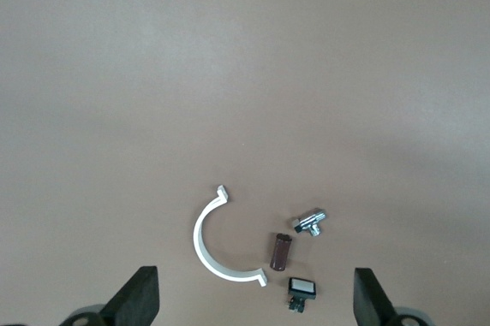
How far to the side of the end effector does the metal fitting at (x=309, y=221) lie?
A: left: 67 millimetres B: right: 67 millimetres
B: right: 67 millimetres
What forward advance puts the fingertips level with the metal fitting at (x=309, y=221)?
A: 1534 millimetres B: 988 millimetres C: 410 millimetres D: 637 millimetres
C: 410 millimetres
